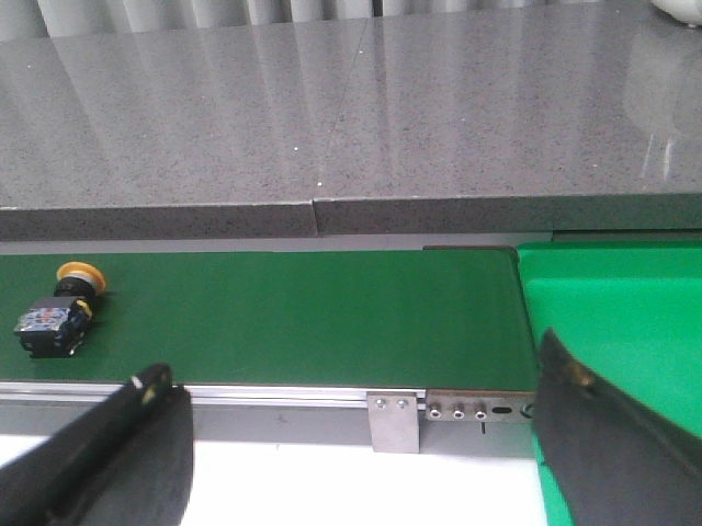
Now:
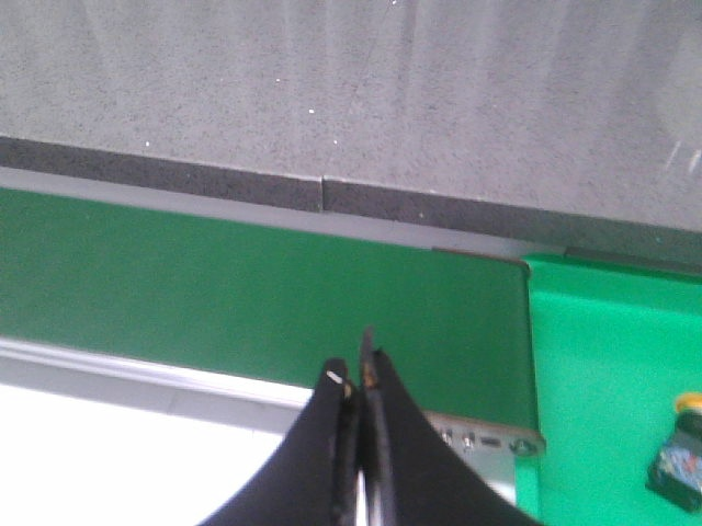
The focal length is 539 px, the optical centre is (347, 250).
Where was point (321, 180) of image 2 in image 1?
[312, 202]
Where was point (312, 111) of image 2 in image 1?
[296, 148]
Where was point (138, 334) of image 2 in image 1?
[158, 358]
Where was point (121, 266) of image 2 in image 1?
[136, 304]
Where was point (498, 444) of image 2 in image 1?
[509, 411]
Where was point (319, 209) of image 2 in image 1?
[314, 231]
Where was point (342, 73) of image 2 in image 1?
[321, 114]
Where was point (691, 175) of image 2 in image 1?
[655, 148]
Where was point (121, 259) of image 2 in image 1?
[135, 298]
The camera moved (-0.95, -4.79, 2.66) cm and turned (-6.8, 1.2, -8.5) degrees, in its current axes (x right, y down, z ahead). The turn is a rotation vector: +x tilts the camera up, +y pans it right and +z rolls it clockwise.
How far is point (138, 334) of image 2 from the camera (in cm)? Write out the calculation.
In image 1: (158, 358)
Lens distortion: small
With the camera's turn undone = (158, 358) rotated by (6.8, -1.2, 8.5) degrees = (139, 264)
Shift in y = 264 - 334 = -70 px
Pixels from centre = 264 - 250 = 14 px
Depth = (focal length * move down - pixels from centre * move ahead) / shift = (539 * (-4.79) - 14 * 2.66) / (-70) = (-2581.81 - 37.24) / (-70) = -2619.05 / (-70) = 37.4 cm
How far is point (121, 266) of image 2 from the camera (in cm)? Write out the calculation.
In image 1: (136, 304)
Lens distortion: small
With the camera's turn undone = (136, 304) rotated by (6.8, -1.2, 8.5) degrees = (122, 207)
Shift in y = 207 - 266 = -59 px
Pixels from centre = 207 - 250 = -43 px
Depth = (focal length * move down - pixels from centre * move ahead) / shift = (539 * (-4.79) - (-43) * 2.66) / (-59) = (-2581.81 - (-114.38)) / (-59) = -2467.43 / (-59) = 41.8 cm
